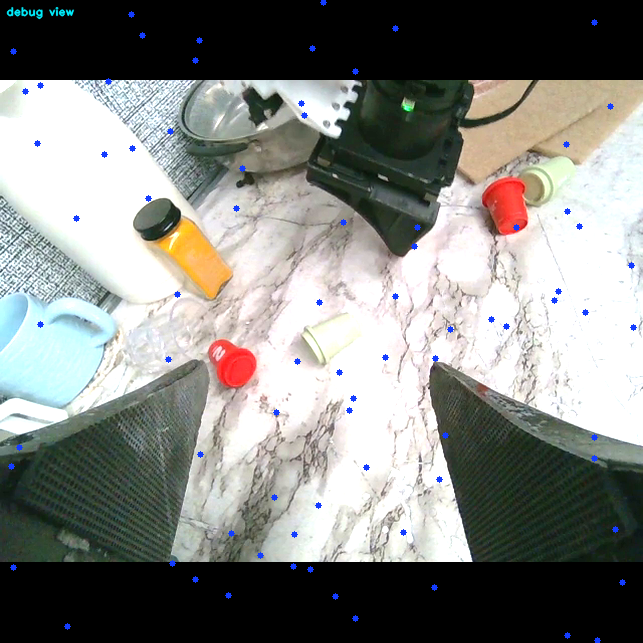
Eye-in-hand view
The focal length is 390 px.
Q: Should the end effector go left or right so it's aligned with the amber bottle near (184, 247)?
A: Left
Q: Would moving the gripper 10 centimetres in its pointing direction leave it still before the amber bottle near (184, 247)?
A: Yes
